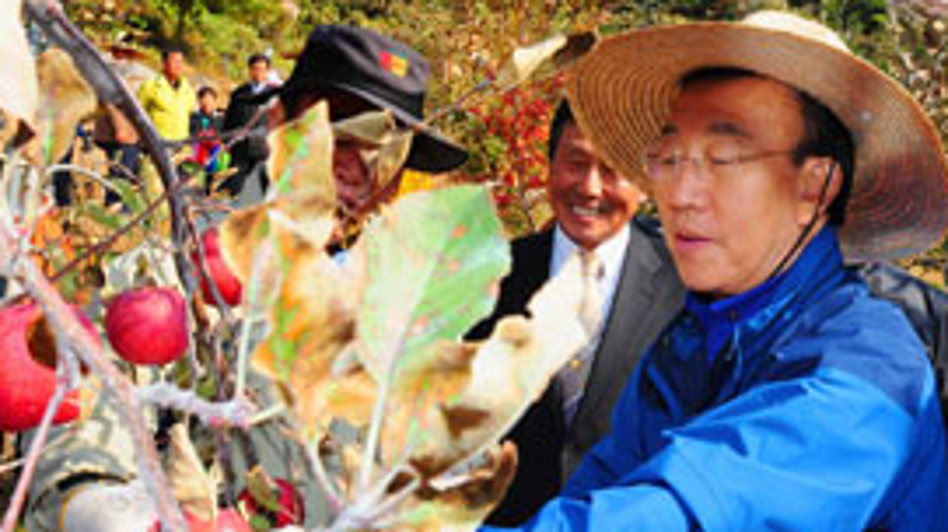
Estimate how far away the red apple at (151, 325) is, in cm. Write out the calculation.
Endpoints: (104, 325), (189, 325)
Actual size ≈ 8.0 cm
Size in the image = 189 − 104 = 85 px
Focal length ≈ 1250 px
Depth = focal length × actual size / size in the image = 1250 × 8.0 / 85 = 117.6 cm
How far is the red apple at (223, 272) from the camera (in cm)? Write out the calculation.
Endpoints: (204, 233), (235, 306)
Actual size ≈ 8.2 cm
Size in the image = √((235 − 204)² + (306 − 233)²) = 79 px
Depth = focal length × actual size / size in the image = 1250 × 8.2 / 79 = 129.7 cm
